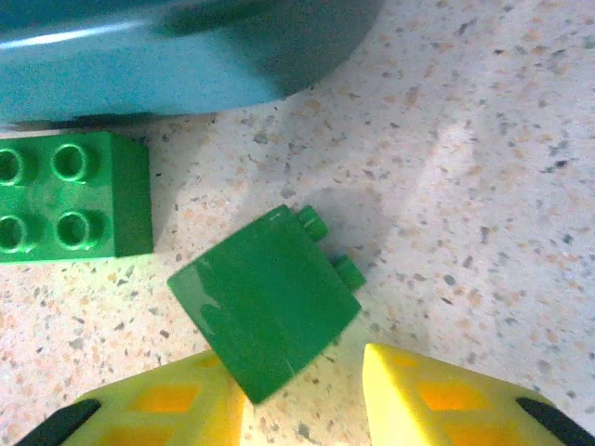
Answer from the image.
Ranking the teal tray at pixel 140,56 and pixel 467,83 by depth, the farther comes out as pixel 467,83.
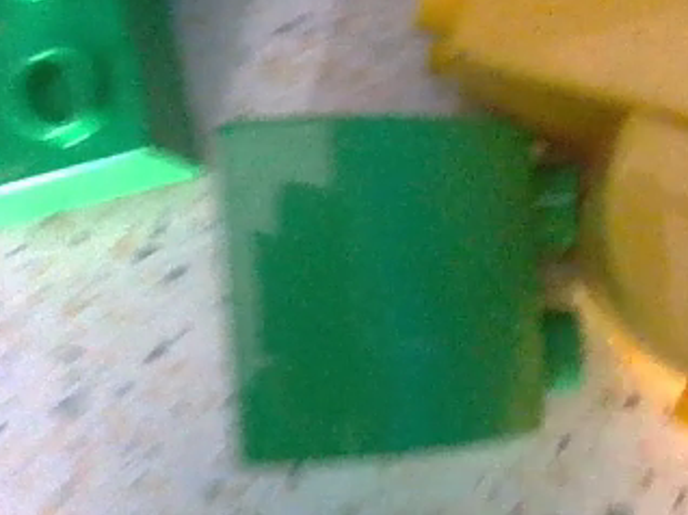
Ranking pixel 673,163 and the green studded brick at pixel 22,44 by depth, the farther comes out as the green studded brick at pixel 22,44.
